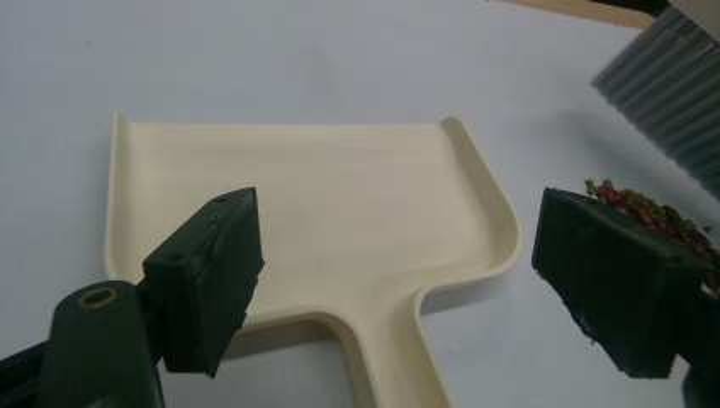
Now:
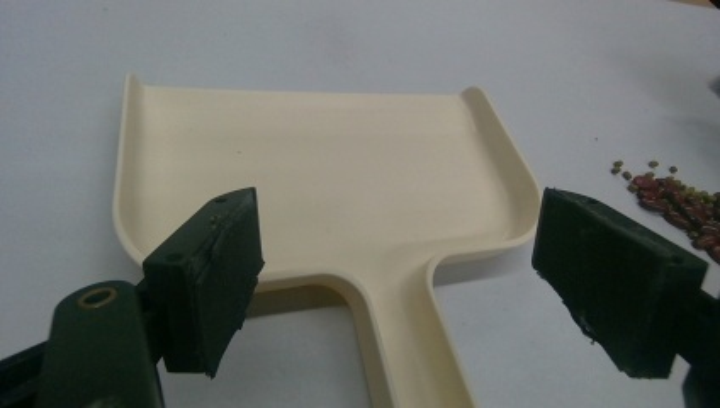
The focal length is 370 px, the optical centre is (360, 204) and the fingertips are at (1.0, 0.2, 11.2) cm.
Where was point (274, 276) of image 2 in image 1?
[265, 315]
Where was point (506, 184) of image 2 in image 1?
[486, 212]
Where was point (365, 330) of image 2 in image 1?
[356, 364]
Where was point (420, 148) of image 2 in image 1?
[402, 178]
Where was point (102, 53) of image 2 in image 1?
[88, 90]
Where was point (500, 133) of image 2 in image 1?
[478, 162]
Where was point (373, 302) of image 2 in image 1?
[362, 334]
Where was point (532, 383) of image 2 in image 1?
[517, 406]
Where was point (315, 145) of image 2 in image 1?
[300, 177]
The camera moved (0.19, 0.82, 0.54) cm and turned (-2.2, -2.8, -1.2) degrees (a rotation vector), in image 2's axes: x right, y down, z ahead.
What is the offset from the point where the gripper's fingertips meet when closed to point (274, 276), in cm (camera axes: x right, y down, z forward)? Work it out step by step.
Match in image 1: (265, 315)
Lens distortion: small
Corrected for the turn = (265, 315) rotated by (2.2, 2.8, 1.2) degrees = (283, 297)
Shift in y = 297 - 276 = 21 px
Pixels from centre = 297 - 204 = 93 px
Depth = (focal length × move down - pixels from centre × move ahead) / shift = (370 × 0.82 - 93 × 0.54) / 21 = (303.4 - 50.22) / 21 = 253.18 / 21 = 12.1 cm
Right of the camera = (x - centre x) × depth / focal length = (274 - 360) × 12.1 / 370 = -2.8 cm
Down from the camera = (y - centre y) × depth / focal length = (276 - 204) × 12.1 / 370 = 2.4 cm
From the fingertips = (right, down, depth) - fingertips = (-2.8, 2.4, 12.1) - (1.0, 0.2, 11.2) = (-3.8, 2.2, 0.9) cm
Would the fingertips close on that exact spot? no
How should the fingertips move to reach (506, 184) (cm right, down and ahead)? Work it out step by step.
Match in image 1: (486, 212)
Lens distortion: small
Corrected for the turn = (486, 212) rotated by (2.2, 2.8, 1.2) degrees = (506, 201)
Shift in y = 201 - 184 = 17 px
Pixels from centre = 201 - 204 = -3 px
Depth = (focal length × move down - pixels from centre × move ahead) / shift = (370 × 0.82 - (-3) × 0.54) / 17 = (303.4 - (-1.62)) / 17 = 305.02 / 17 = 17.9 cm
Right of the camera = (x - centre x) × depth / focal length = (506 - 360) × 17.9 / 370 = 7.1 cm
Down from the camera = (y - centre y) × depth / focal length = (184 - 204) × 17.9 / 370 = -1.0 cm
From the fingertips = (right, down, depth) - fingertips = (7.1, -1.0, 17.9) - (1.0, 0.2, 11.2) = (6.1, -1.2, 6.7) cm
Would the fingertips close on that exact spot? no
